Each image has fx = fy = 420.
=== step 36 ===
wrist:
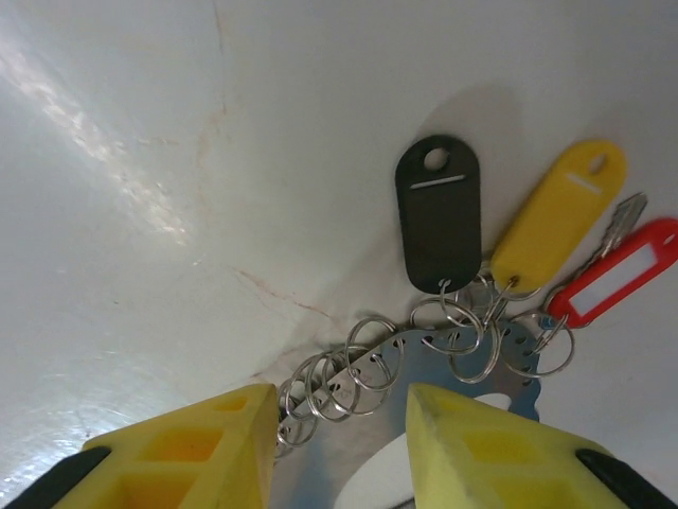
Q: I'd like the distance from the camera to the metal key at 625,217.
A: In camera coordinates, the metal key at 625,217 has a depth of 13 cm.
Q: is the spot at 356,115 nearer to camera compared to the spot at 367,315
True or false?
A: true
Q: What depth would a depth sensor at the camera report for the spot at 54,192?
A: The estimated depth of the spot at 54,192 from the camera is 10 cm.
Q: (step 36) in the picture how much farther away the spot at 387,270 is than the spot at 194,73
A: How much farther the spot at 387,270 is than the spot at 194,73 from the camera: 4 cm.
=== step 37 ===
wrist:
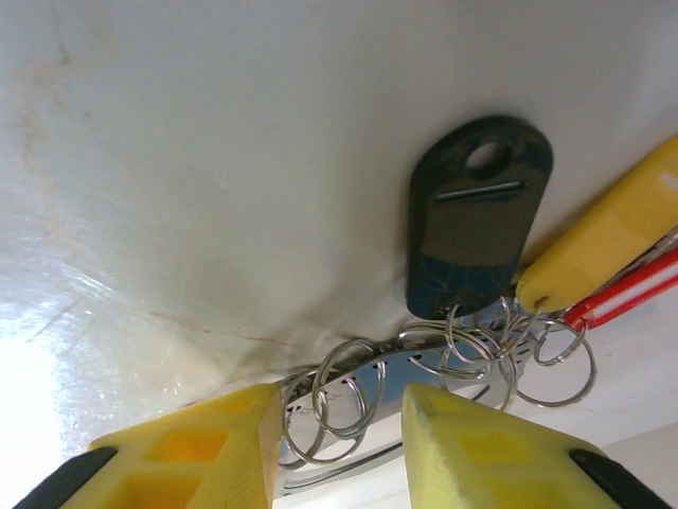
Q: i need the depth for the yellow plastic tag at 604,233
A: The z-distance from the camera to the yellow plastic tag at 604,233 is 8 cm.
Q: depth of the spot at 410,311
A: Along the camera's viewing axis, the spot at 410,311 is 9 cm out.
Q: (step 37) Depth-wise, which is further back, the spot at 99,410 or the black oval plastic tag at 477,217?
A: Of the two, the spot at 99,410 and the black oval plastic tag at 477,217, the farther is the spot at 99,410.
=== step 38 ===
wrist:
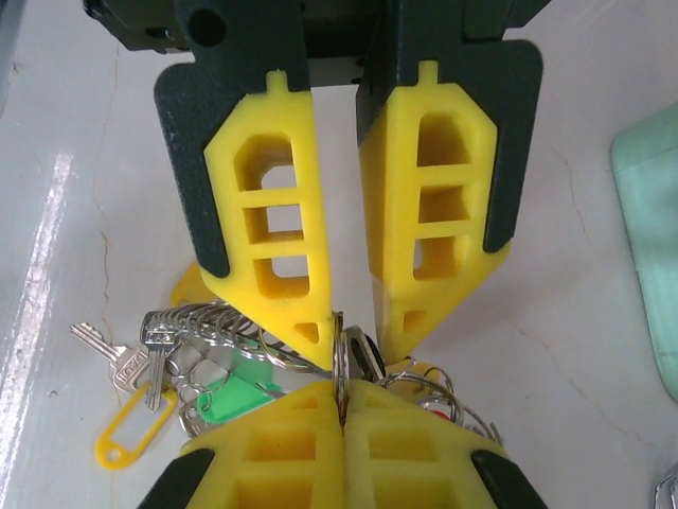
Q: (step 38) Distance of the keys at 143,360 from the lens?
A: The photo places the keys at 143,360 at a depth of 23 cm.
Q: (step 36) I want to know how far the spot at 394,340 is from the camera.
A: The camera is separated from the spot at 394,340 by 14 cm.
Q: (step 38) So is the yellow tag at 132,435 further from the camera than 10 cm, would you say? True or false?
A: true
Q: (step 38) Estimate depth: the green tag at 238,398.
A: The green tag at 238,398 sits 23 cm from the camera.
